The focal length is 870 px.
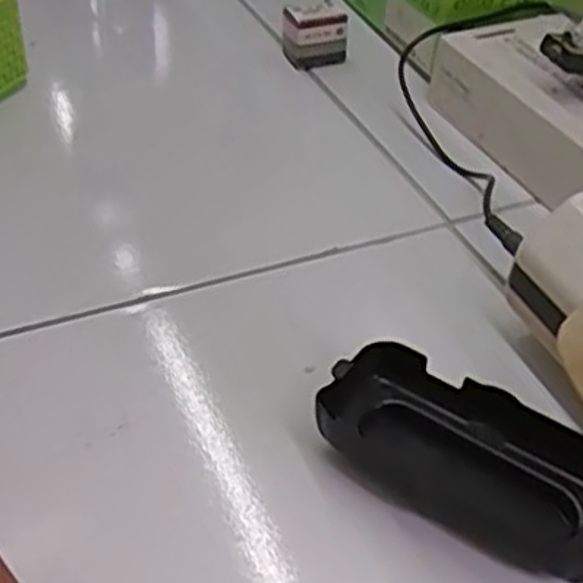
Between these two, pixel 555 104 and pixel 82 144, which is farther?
pixel 82 144

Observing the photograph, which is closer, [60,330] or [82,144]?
[60,330]

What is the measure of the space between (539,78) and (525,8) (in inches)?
3.36

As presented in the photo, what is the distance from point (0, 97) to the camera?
529 mm

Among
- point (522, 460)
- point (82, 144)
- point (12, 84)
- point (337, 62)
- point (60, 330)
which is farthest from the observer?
point (82, 144)

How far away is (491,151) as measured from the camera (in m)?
0.511

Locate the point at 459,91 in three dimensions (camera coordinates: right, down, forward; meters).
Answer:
(0.101, -0.120, 0.521)

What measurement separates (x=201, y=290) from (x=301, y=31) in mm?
233

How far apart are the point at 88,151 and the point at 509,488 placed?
57.2 cm

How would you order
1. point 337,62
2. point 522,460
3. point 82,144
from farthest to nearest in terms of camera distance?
point 82,144, point 337,62, point 522,460

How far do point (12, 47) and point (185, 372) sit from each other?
280mm

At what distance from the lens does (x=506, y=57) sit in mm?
503

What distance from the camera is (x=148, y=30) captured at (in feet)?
2.384

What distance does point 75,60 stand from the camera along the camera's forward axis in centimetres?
70.2

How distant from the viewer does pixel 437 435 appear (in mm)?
358

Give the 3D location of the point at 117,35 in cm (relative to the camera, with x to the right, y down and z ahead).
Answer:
(-14.5, -21.3, 70.2)

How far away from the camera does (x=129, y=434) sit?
34.6 centimetres

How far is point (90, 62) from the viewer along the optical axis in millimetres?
711

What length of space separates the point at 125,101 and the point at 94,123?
3.5 cm

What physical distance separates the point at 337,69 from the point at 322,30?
1.40 inches

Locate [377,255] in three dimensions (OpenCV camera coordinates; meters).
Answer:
(0.043, -0.018, 0.441)

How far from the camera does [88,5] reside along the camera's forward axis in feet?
2.237

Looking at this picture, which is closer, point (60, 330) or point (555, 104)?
point (60, 330)
